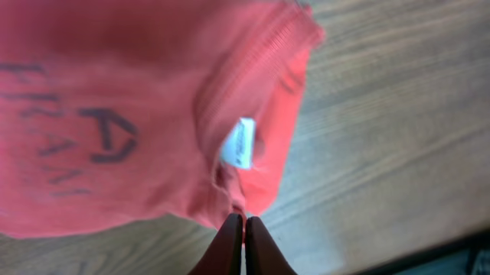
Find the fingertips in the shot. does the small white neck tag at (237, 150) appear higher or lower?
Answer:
Higher
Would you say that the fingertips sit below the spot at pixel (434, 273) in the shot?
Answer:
No
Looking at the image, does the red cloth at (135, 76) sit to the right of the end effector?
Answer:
No
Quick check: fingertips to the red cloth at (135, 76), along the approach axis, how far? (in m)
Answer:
About 0.059 m
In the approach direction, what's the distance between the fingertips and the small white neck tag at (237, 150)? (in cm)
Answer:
About 5.7 cm
